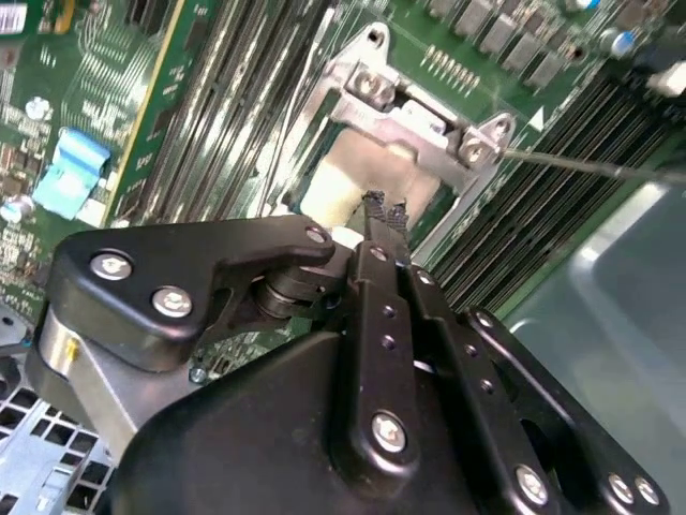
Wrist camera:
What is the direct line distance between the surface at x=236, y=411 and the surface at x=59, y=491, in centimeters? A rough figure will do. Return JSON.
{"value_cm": 22}
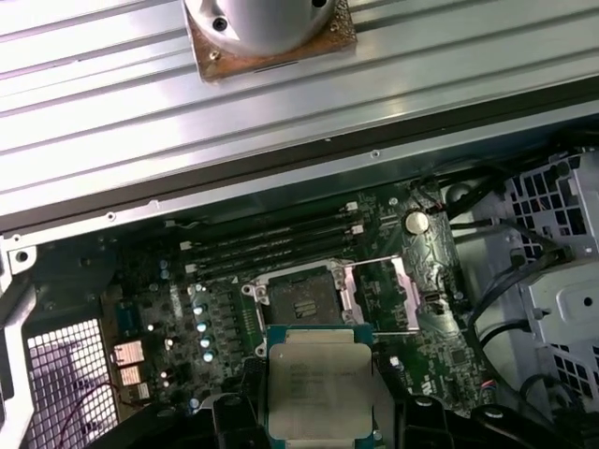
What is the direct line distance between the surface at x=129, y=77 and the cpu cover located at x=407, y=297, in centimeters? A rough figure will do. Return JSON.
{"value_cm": 33}
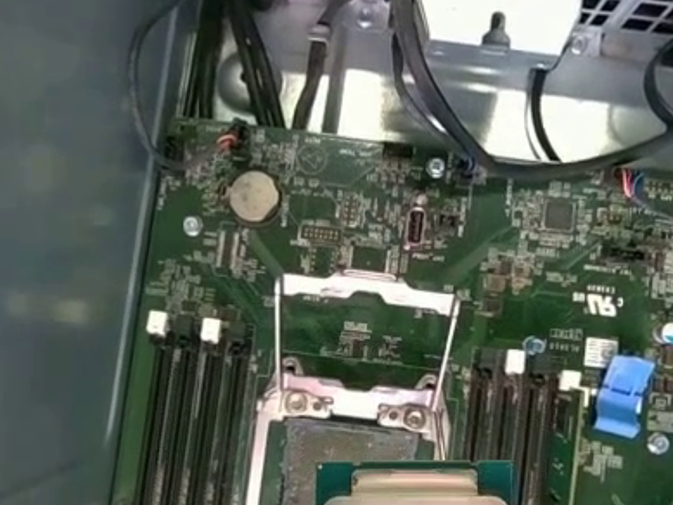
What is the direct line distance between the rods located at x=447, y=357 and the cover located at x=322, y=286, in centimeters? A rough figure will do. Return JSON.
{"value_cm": 6}
